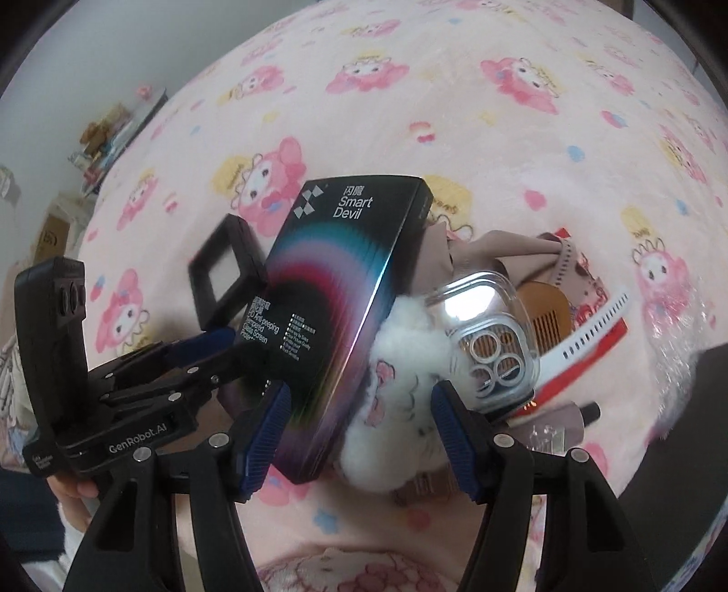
At what distance from the camera does pixel (382, 351) appear? Tell me briefly.
Answer: Roughly 137mm.
How far away from the viewer does the brown comb at pixel (546, 314) sit? Tell me briefly.
Answer: 139mm.
What's the depth to the white strap at pixel (596, 328)? Tell me briefly.
Answer: Roughly 133mm.
How far off is pixel (402, 529) from whoever took this picture? Tell me briefly.
Answer: Around 140mm.
I'd like to know which is nearer the camera: pixel (287, 393) or pixel (485, 141). Tell me briefly.
Answer: Pixel (287, 393), by the look of it.
Guess how far pixel (409, 186) is from the lens. Answer in a sentence.
Answer: It's 142mm away.
how far is the brown comb at pixel (546, 314) from pixel (270, 441) in real life
Tell me briefly.
Answer: Estimated: 156mm.
